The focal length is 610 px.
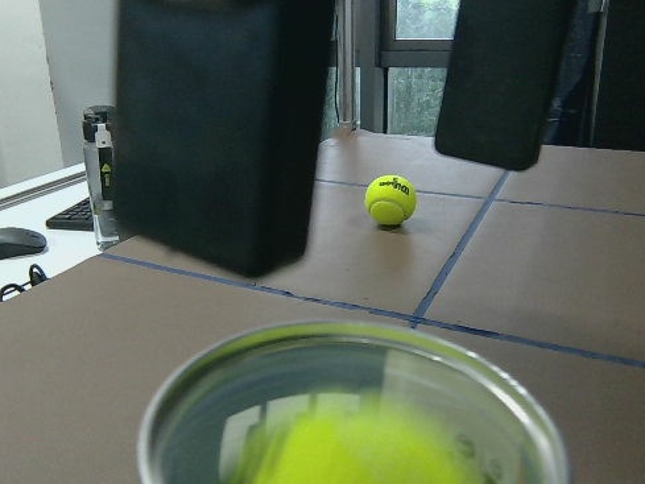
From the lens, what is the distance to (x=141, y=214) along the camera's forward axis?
0.11 m

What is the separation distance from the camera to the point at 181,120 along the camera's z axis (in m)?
0.09

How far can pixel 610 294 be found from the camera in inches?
24.79

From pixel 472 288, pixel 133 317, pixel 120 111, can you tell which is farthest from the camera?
pixel 472 288

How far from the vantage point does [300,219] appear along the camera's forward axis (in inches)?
3.79

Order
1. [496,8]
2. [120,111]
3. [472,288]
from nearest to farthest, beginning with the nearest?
1. [120,111]
2. [496,8]
3. [472,288]

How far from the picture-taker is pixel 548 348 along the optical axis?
54.4cm

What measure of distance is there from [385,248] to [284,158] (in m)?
0.67

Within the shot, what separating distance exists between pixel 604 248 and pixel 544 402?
0.34 m

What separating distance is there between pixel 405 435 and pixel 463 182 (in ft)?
2.84

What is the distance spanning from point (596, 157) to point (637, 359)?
72.2 cm

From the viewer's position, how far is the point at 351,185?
3.337 feet

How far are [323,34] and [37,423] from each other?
17.70 inches

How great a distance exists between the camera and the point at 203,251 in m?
0.10

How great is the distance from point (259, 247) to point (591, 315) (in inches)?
22.28

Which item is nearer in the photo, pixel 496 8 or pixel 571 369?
pixel 496 8

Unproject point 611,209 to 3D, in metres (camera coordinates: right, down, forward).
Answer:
(0.404, -0.047, 0.876)

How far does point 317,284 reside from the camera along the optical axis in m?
0.66

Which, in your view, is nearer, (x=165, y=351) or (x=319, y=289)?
(x=165, y=351)

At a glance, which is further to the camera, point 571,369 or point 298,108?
point 571,369

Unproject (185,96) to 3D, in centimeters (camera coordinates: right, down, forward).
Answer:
(-2.1, -2.2, 9.1)

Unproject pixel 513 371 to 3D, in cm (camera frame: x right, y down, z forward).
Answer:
(15.4, 10.4, 50.7)

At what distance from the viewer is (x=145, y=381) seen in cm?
49.8
